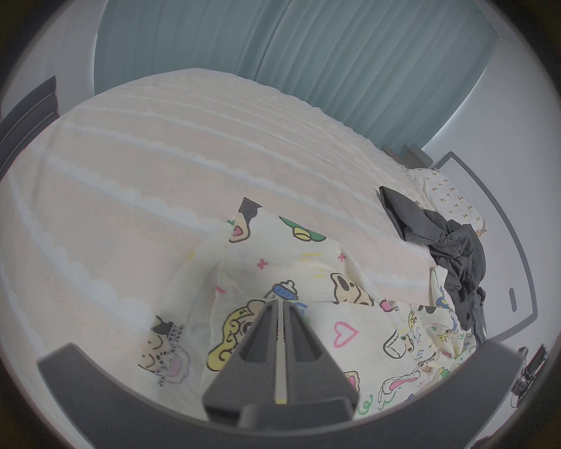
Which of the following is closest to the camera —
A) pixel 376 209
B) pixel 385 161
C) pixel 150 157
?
pixel 150 157

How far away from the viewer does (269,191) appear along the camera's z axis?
16.1cm

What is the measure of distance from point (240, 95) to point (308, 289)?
52.4cm

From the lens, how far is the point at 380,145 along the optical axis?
48.53 inches

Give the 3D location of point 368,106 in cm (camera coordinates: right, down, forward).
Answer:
(70.1, -92.8, 90.1)

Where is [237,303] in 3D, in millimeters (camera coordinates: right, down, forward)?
(-27, 51, 88)

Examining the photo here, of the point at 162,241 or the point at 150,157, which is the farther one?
the point at 150,157

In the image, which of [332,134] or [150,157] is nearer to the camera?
[150,157]

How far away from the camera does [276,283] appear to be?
100 millimetres

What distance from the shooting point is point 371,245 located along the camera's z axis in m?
0.183

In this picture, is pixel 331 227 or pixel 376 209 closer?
pixel 331 227

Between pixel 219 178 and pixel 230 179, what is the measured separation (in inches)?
0.43

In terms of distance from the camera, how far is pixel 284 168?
0.200 meters

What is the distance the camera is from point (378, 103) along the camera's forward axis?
85.9 centimetres

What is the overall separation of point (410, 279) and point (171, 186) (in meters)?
0.332

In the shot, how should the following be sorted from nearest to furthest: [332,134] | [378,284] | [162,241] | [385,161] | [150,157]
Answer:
1. [162,241]
2. [150,157]
3. [378,284]
4. [332,134]
5. [385,161]

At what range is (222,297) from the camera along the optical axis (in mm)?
83

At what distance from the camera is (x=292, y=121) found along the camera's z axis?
358mm

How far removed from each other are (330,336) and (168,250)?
0.129m

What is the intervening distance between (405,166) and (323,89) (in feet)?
3.004

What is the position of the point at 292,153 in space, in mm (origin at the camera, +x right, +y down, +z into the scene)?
(22, -118, 238)

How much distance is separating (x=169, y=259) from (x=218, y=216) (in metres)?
0.051

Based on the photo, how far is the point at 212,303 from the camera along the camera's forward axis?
0.080 meters
